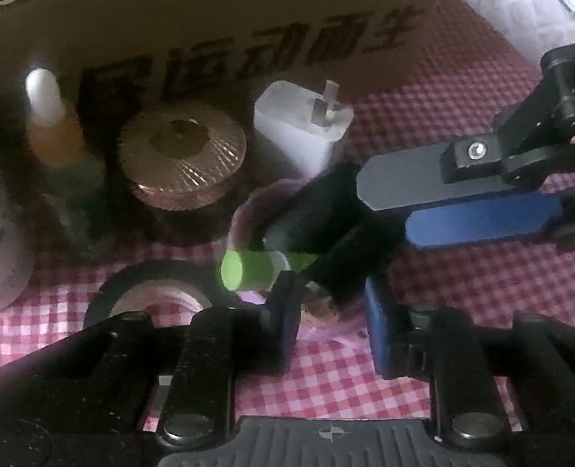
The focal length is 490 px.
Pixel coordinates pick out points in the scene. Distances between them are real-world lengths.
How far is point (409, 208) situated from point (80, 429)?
108 mm

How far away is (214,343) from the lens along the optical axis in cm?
9.0

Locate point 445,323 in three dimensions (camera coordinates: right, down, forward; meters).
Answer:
(0.031, 0.019, 0.094)

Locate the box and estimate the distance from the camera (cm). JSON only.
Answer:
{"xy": [151, 2], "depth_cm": 16.6}

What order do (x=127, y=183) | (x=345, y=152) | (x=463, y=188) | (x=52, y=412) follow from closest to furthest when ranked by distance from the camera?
1. (x=52, y=412)
2. (x=463, y=188)
3. (x=127, y=183)
4. (x=345, y=152)

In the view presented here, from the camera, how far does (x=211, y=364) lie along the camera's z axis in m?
0.082

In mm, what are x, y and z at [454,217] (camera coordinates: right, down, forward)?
(57, -5, 160)

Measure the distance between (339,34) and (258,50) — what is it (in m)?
0.046

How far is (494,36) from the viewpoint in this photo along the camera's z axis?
1.181 feet

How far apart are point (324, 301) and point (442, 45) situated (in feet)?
0.905

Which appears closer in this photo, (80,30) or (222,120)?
(80,30)

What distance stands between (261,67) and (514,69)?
8.85 inches

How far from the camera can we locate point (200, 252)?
0.719 ft

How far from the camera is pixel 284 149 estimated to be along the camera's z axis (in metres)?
0.216

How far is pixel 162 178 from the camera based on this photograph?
189 mm

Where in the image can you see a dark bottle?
(313, 224)

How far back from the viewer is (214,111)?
210 millimetres

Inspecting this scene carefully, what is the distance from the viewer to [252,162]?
23.1cm

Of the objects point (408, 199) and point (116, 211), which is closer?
point (408, 199)
